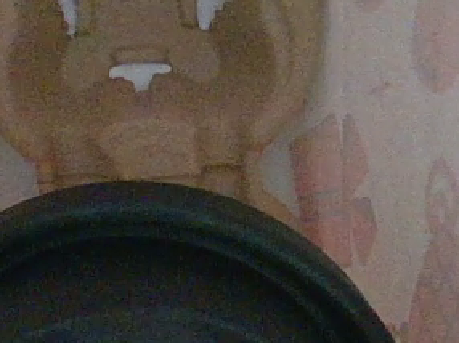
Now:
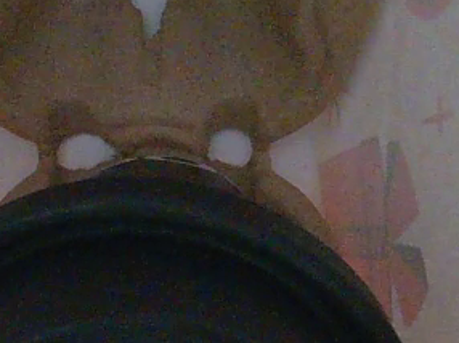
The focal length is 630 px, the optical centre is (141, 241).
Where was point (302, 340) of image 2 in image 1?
on the gripper
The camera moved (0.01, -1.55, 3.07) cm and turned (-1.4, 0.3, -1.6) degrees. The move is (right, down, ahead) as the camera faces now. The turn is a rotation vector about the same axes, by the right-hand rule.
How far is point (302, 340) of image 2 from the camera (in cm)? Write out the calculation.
Same point in image 1: it moves with the camera, so can't triangulate
Depth by eye ≈ 7.6 cm
